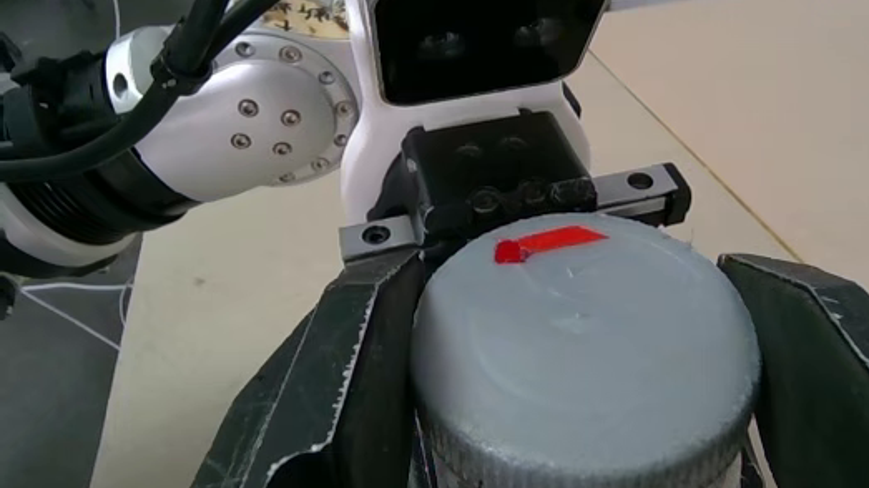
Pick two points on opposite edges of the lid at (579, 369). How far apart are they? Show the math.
True size ~ 4.5 cm
Edge pixels: (412, 369), (758, 369)
Size in pixels = 758 - 412 = 346 px
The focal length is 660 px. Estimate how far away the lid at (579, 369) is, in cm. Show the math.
Distance from the camera = focal length * true size / size in pixels = 660 * 4.5 / 346 = 8.6 cm
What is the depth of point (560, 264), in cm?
9.9
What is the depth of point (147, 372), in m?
0.34
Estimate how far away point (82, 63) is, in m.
0.20
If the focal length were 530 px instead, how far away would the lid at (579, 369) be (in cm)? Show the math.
Distance from the camera = focal length * true size / size in pixels = 530 * 4.5 / 346 = 6.9 cm
